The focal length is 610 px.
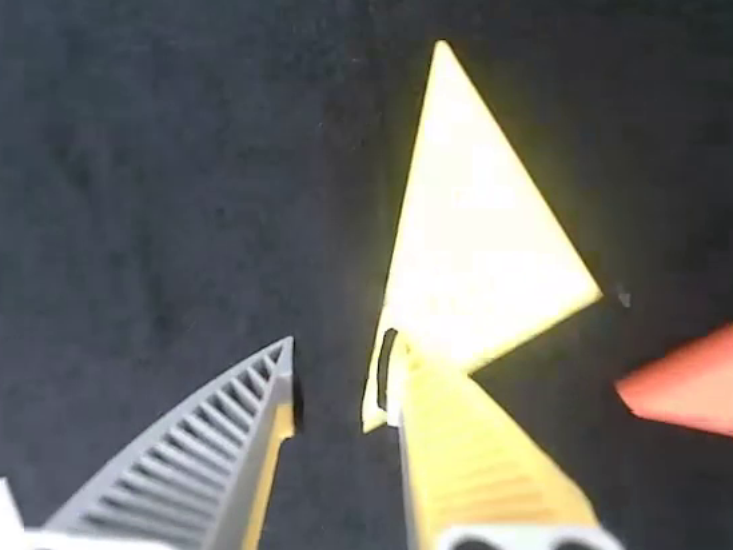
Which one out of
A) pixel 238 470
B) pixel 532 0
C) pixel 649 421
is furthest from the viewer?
pixel 649 421

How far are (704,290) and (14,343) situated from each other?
0.602 feet

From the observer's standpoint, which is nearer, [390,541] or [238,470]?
[238,470]

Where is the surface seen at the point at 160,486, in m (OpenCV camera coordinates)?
(-0.029, 0.030, 0.085)

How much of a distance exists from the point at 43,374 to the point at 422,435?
12.3 cm

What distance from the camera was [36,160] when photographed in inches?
5.95

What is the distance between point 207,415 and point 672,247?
117mm

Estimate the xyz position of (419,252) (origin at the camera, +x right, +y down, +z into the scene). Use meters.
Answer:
(0.014, -0.006, 0.157)

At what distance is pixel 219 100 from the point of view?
149 mm

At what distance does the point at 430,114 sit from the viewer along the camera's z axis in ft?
0.485

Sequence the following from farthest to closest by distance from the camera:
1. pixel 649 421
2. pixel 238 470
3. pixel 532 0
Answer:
pixel 649 421 > pixel 532 0 > pixel 238 470

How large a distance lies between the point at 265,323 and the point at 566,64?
0.324ft

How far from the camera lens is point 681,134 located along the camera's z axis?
146 millimetres

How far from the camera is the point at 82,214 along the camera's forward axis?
156 millimetres

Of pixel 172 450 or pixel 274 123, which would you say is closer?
pixel 172 450

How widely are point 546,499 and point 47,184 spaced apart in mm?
138

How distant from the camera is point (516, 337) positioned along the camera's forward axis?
0.163 m

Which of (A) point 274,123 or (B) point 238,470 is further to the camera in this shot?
(A) point 274,123

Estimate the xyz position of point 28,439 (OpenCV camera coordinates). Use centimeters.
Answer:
(-10.1, 4.9, 17.7)

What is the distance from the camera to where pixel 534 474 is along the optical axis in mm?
92

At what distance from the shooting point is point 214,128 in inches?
5.95

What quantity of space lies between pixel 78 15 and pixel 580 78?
121mm

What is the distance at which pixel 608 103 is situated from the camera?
147 mm
